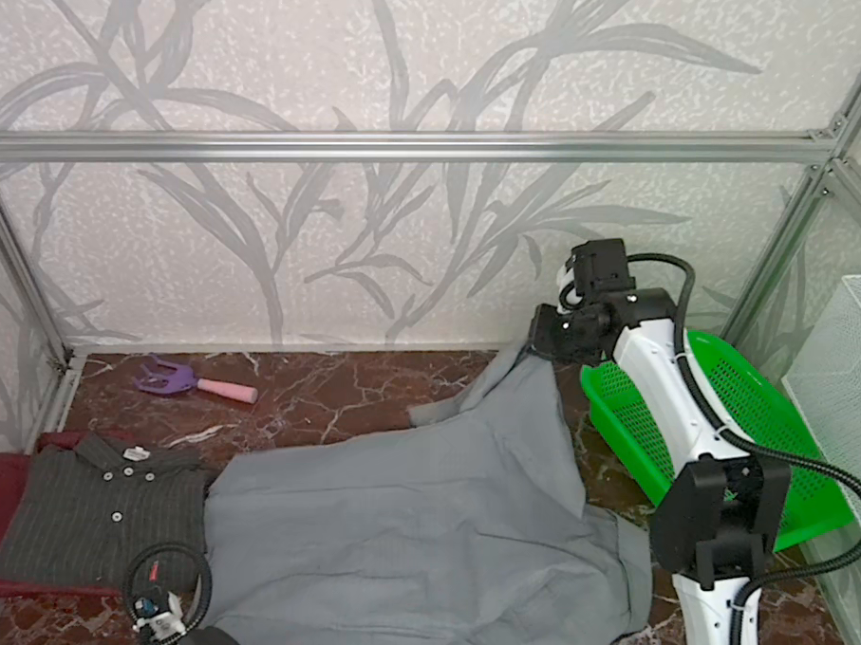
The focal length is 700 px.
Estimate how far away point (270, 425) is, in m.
1.143
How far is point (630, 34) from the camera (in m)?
0.886
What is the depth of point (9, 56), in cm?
89.6
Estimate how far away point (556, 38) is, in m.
0.884
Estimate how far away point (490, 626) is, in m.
0.893
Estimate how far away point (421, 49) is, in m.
0.898
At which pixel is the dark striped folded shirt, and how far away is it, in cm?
(95, 508), 96.7 cm
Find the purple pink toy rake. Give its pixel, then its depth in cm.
(169, 378), 121.3 cm
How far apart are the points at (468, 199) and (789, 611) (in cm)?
73.6
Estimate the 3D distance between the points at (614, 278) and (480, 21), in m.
0.366
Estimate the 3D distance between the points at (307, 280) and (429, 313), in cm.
22.6
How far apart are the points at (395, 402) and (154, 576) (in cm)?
47.6
